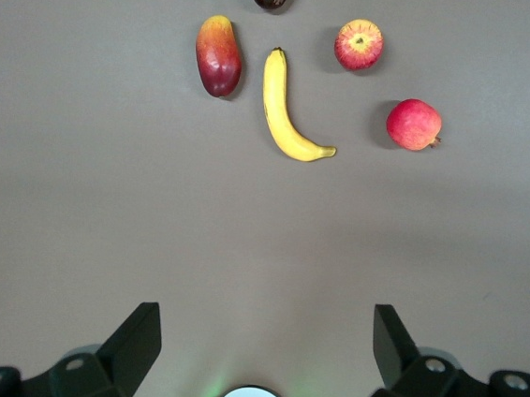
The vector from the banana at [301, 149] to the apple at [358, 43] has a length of 0.178 meters.
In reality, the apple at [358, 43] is 0.070 meters wide.
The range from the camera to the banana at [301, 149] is 0.586 meters.
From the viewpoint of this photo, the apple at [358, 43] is 0.517 meters away.
